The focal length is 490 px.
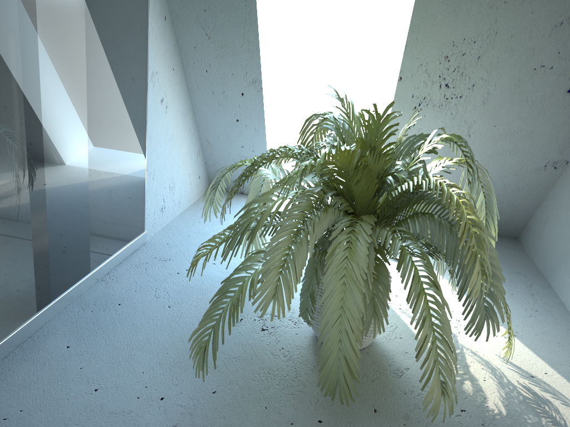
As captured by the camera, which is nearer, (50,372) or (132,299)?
(50,372)

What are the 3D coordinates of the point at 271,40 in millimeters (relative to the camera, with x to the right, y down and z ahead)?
(-71, -897, 2555)

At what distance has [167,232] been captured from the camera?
259 cm

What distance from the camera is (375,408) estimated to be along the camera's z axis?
150 cm

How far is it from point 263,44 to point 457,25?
89 cm

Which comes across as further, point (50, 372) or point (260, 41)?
point (260, 41)

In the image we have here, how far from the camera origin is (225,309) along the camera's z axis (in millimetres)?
1314

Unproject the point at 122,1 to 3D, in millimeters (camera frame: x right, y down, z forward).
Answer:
(-613, -802, 1865)

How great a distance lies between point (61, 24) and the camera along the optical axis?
5.03 feet

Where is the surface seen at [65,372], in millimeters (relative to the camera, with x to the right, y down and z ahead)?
(-663, 482, 1491)

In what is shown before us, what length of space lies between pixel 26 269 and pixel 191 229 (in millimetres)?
1145

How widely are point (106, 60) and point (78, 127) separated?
289 mm

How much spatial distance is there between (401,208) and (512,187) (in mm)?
1483

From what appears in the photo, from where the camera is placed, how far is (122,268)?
2.16 metres

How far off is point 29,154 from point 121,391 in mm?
759

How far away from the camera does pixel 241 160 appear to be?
74.7 inches

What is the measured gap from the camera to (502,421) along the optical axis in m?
1.51

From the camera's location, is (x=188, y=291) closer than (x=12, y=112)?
No

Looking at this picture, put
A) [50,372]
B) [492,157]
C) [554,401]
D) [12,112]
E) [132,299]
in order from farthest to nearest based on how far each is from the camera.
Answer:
[492,157] > [132,299] > [554,401] > [50,372] > [12,112]

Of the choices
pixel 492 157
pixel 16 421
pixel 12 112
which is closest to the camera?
pixel 16 421

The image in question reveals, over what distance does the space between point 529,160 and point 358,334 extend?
176cm

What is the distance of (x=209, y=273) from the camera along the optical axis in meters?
2.20

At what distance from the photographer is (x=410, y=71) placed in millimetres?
2268
